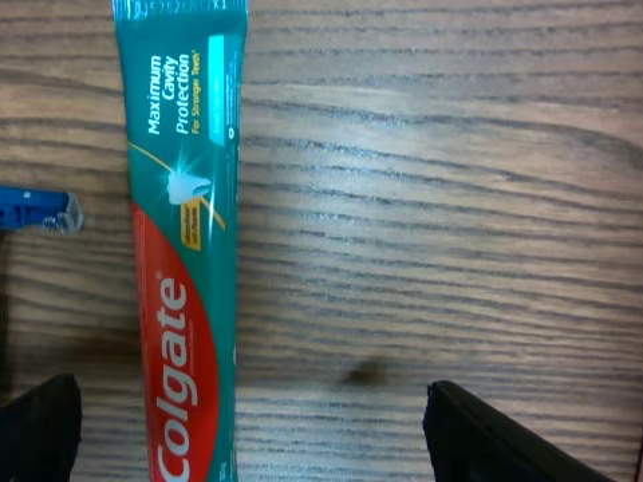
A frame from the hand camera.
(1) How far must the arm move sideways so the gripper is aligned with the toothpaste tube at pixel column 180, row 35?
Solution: 0.7 inches left.
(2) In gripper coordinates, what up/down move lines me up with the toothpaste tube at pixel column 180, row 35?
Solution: 2.8 inches up.
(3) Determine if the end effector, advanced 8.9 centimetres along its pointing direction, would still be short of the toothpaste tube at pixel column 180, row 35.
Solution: No.
